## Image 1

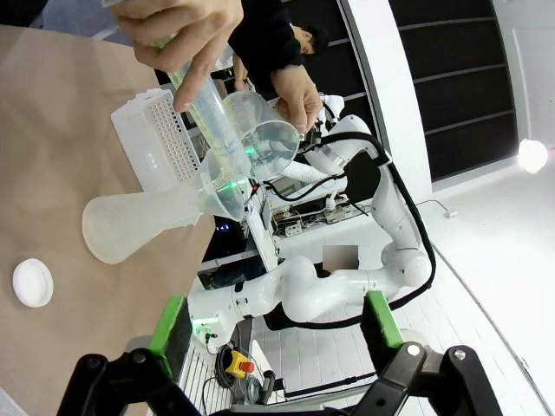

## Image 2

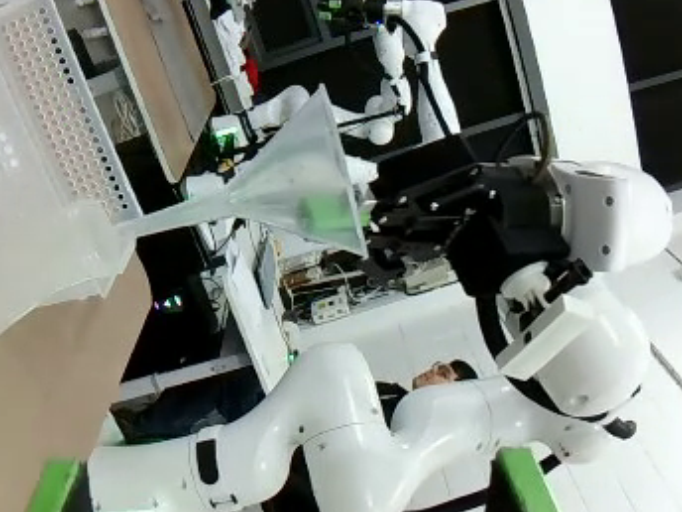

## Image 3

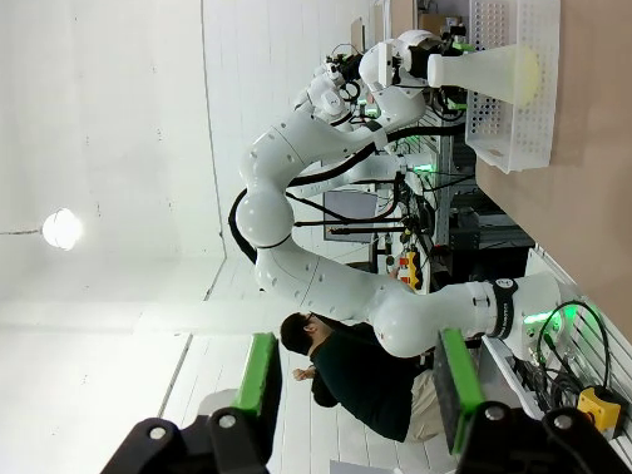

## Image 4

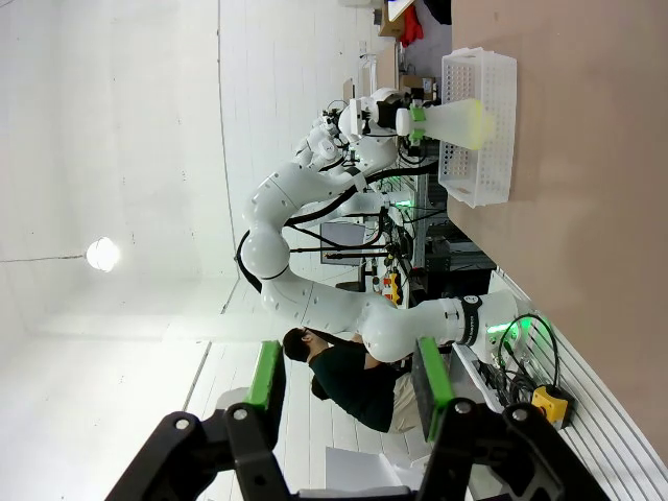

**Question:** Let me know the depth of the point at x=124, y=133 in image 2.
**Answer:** 6.5 feet.

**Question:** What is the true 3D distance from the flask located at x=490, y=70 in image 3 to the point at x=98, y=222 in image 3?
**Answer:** 15.7 feet.

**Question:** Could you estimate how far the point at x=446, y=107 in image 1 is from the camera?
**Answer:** 13.3 feet.

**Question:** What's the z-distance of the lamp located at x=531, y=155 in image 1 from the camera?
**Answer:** 9.9 feet.

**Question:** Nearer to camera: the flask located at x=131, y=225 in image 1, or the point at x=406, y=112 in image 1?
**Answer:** The flask located at x=131, y=225 in image 1.

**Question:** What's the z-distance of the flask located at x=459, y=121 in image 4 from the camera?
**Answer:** 2.2 feet.

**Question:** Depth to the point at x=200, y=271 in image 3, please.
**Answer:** 14.9 feet.

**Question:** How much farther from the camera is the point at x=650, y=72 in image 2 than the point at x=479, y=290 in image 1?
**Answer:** 5.6 feet.

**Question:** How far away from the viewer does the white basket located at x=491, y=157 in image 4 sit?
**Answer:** 2.0 feet.

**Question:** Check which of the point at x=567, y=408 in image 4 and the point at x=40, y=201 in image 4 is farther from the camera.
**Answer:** The point at x=40, y=201 in image 4.

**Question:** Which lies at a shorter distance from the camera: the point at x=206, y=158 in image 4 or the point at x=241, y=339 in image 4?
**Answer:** The point at x=241, y=339 in image 4.

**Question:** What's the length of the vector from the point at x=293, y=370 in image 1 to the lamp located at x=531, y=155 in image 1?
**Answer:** 12.6 feet.

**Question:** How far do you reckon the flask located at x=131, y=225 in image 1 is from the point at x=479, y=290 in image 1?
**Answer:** 10.8 feet.

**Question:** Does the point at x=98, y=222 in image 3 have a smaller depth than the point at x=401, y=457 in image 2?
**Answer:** No.

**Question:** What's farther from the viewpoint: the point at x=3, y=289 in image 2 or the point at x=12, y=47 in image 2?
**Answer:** The point at x=12, y=47 in image 2.

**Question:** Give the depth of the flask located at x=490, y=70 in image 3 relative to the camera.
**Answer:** 2.2 feet.

